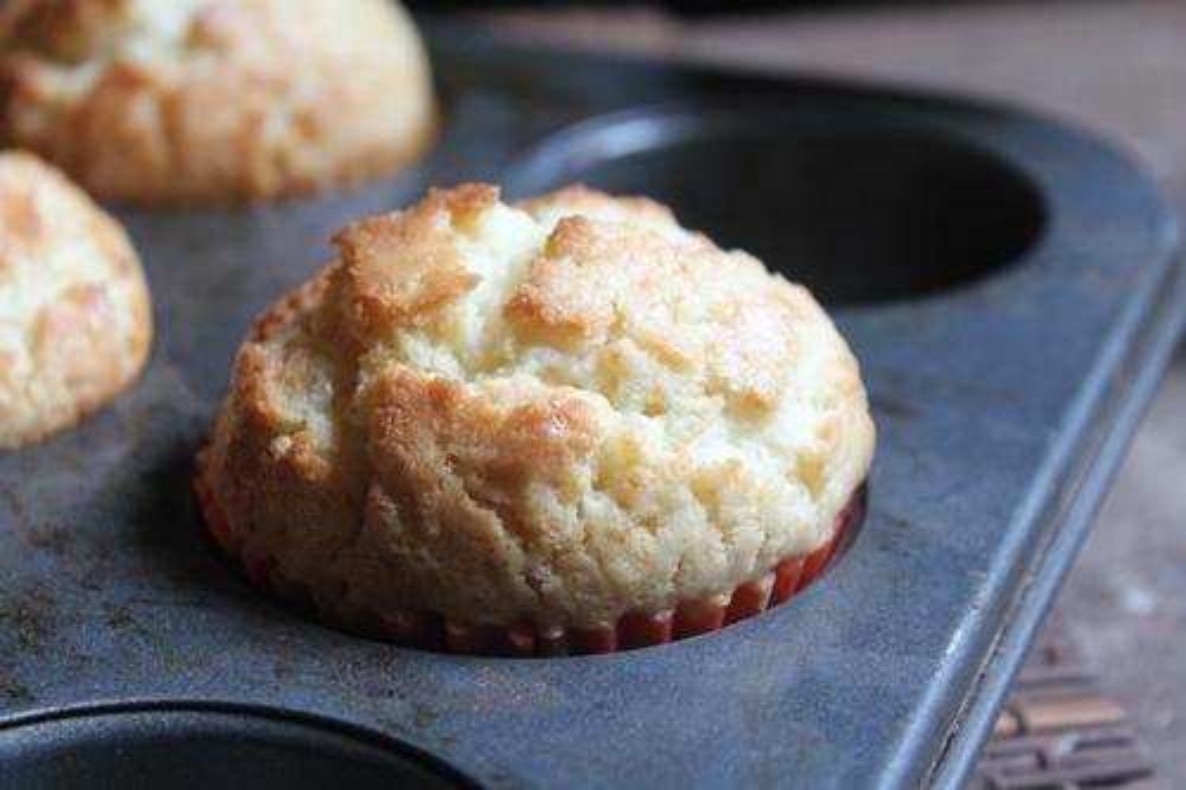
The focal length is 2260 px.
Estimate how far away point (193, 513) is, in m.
0.27
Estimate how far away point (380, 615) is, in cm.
24.0
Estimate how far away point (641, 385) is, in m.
0.24
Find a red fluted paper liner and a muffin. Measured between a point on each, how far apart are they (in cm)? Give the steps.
Red fluted paper liner: pixel (523, 629), depth ≈ 23.9 cm
Muffin: pixel (534, 428), depth ≈ 23.5 cm
Difference in the image plane ≈ 2.1 cm
Depth difference = 23.9 − 23.5 = 0.4 cm
Total distance = √(difference in the image plane² + depth difference²) = √(2.1² + 0.4²) = 2.1 cm
